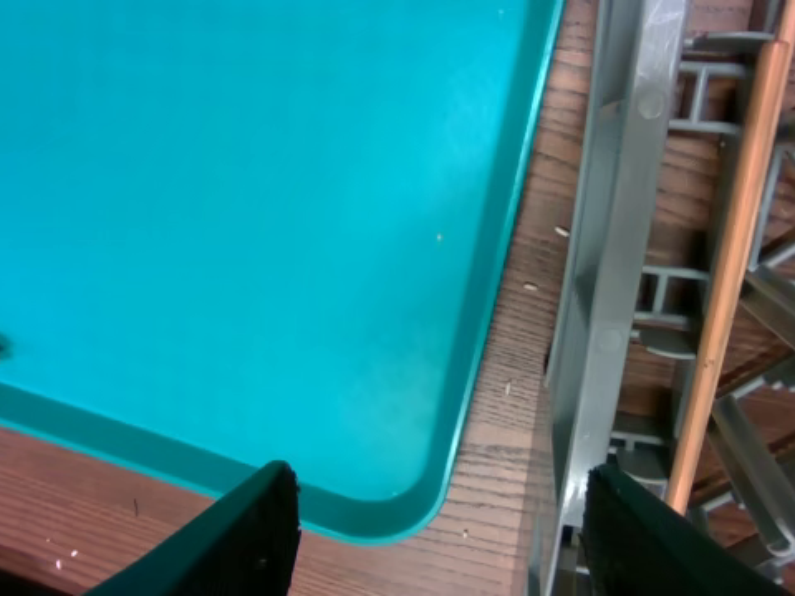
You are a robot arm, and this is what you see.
Lining my fingers up with the teal tray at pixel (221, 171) takes a sideways move of 4.0 inches left.
Projected onto the approach axis, the distance from the fingertips to the teal tray comes to 6.8 inches.
From the wrist cam's viewpoint, getting the tool on the teal tray means going up.
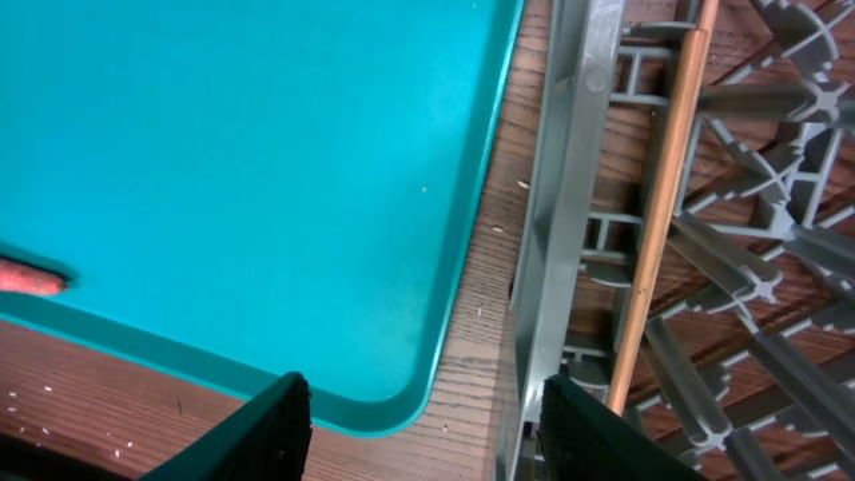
Lining my fingers up with the teal tray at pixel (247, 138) takes a sideways move of 3.9 inches left.
Projected onto the approach axis, the distance from the fingertips to the teal tray comes to 6.8 inches.
From the wrist cam's viewpoint, getting the tool on the teal tray means going up.
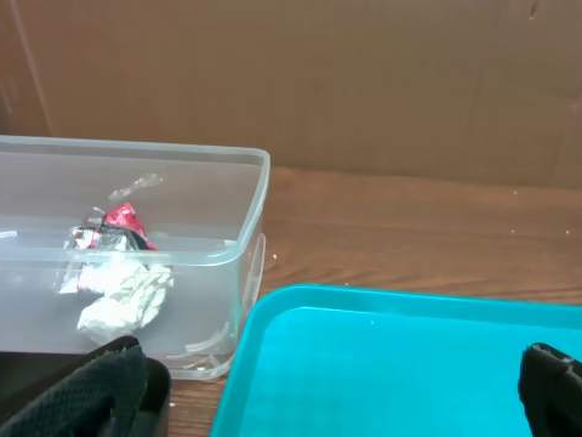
Lining my fingers up with the teal tray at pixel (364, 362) takes a sideways move of 0.9 inches right.
Projected onto the approach axis, the distance from the fingertips to the teal tray comes to 5.9 inches.
From the wrist cam's viewpoint, getting the tool on the teal tray means going down.
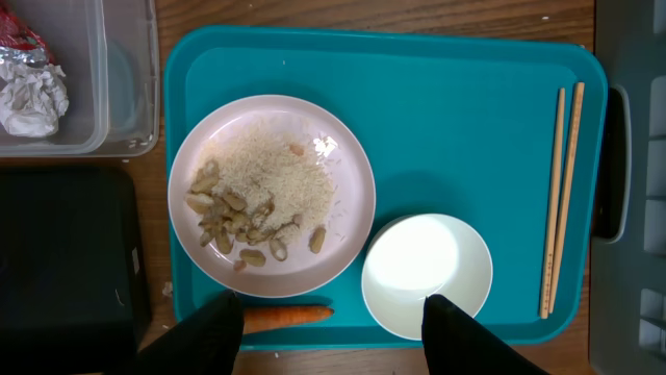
Lining my fingers up with the chopstick at pixel (556, 168) takes a sideways move of 8.8 inches right.
Projected onto the approach axis, the distance from the fingertips to the chopstick at pixel (556, 168) comes to 9.6 inches.
